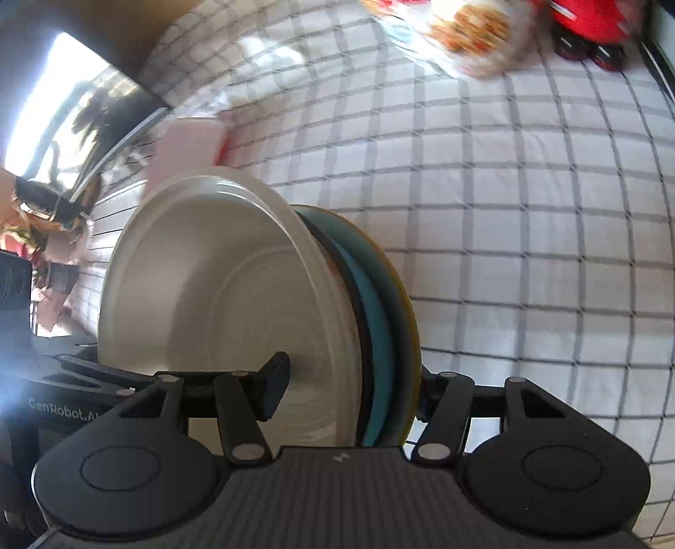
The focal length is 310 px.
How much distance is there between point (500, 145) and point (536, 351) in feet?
0.574

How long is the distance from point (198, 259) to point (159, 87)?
0.544 m

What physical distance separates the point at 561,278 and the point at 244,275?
0.217 metres

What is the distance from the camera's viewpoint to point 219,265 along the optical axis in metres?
0.143

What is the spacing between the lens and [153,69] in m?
0.397

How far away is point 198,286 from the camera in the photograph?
5.71 inches

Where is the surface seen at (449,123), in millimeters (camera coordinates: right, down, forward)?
(104, -149, 260)

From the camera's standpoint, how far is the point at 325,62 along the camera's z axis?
33.4 cm

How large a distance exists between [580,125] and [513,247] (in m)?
0.143

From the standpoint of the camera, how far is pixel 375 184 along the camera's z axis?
11.27 inches

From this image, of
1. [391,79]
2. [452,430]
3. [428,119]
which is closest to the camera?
[452,430]

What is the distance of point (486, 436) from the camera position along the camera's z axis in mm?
191

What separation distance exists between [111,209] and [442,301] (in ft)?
2.255

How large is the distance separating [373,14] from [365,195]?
19.9 centimetres

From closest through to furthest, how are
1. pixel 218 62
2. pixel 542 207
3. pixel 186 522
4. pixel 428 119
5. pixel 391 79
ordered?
pixel 186 522 < pixel 542 207 < pixel 428 119 < pixel 391 79 < pixel 218 62

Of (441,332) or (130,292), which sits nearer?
(130,292)

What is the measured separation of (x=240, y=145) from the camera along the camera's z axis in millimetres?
405

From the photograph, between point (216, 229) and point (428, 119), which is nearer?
point (216, 229)

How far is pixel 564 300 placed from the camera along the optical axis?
0.190 metres

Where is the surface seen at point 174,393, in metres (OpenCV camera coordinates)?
(-0.044, 0.030, 0.072)

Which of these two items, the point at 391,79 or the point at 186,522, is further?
the point at 391,79

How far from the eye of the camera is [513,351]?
0.665ft

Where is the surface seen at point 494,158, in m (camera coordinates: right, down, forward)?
(0.133, -0.105, 0.234)
